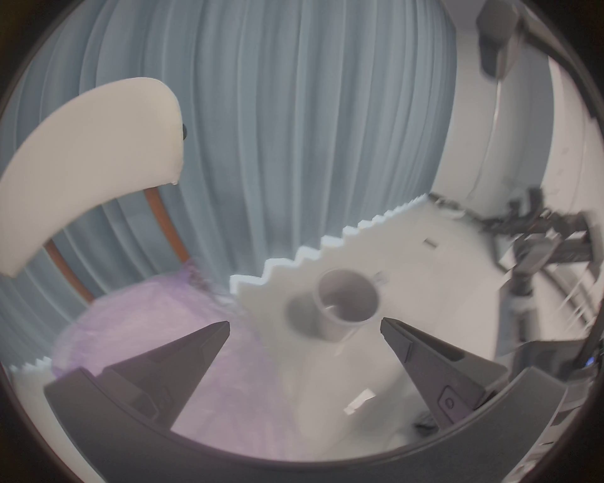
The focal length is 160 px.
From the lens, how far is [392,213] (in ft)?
4.733

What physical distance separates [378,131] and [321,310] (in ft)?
3.146

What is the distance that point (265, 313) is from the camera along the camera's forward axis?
2.208 feet

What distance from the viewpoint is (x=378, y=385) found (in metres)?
0.439

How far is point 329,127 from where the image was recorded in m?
0.568

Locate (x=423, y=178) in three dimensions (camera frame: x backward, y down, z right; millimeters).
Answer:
(-1505, -725, 1374)

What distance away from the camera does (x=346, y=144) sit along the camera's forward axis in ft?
2.329

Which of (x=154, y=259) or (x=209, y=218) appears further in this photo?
(x=209, y=218)

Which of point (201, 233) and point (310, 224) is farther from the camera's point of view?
point (310, 224)

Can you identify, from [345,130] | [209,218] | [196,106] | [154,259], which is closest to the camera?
[196,106]

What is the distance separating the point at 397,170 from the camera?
1.112 meters

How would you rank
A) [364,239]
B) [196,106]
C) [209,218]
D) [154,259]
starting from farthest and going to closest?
[364,239]
[209,218]
[154,259]
[196,106]

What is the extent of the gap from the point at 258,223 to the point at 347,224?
69.6cm

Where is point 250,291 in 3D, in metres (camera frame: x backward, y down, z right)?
(-0.754, 0.240, -0.248)

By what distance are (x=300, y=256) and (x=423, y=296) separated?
0.737 meters

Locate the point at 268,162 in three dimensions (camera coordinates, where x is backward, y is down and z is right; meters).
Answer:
(-0.578, -0.303, -0.126)

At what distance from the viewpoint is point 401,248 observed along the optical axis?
1045 millimetres

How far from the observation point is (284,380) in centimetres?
46.4

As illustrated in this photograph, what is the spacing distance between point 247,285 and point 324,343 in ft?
1.499

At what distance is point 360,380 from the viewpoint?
46.1 centimetres

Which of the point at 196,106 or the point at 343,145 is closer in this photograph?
the point at 196,106

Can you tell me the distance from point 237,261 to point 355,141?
806mm

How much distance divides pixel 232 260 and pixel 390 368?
2.652 ft
